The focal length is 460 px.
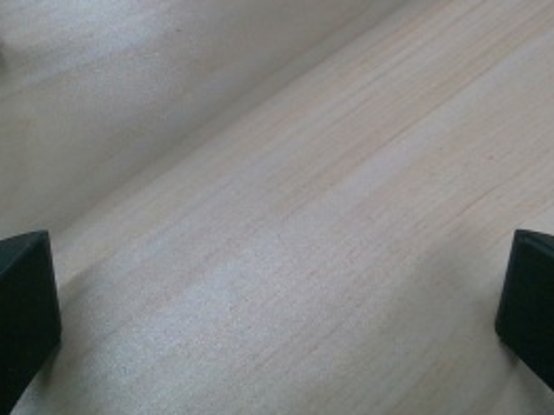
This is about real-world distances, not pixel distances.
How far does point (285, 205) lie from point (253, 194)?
10mm

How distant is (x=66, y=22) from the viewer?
0.168 metres

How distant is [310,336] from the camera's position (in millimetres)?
123

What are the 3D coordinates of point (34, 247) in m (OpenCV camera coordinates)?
(-0.044, 0.007, 0.078)

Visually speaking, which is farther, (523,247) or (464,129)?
(464,129)

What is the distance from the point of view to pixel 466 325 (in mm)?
120

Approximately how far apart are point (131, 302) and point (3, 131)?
7.5cm

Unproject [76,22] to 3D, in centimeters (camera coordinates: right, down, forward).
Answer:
(-7.7, -7.1, 16.8)

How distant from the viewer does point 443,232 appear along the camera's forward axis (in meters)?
0.141

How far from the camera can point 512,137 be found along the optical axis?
0.526 ft

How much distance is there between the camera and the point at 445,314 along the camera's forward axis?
13.0 cm

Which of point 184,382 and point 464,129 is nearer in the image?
point 184,382

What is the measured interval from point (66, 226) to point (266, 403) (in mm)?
76

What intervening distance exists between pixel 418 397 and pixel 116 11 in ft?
0.547

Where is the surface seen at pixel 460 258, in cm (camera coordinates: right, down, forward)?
(5.3, 1.5, 13.8)

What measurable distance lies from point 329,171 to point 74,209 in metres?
0.080

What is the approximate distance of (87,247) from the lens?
0.420 feet

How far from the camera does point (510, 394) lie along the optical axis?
0.339 ft

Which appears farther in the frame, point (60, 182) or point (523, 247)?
point (60, 182)

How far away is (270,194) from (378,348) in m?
0.053

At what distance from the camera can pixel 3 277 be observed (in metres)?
0.068
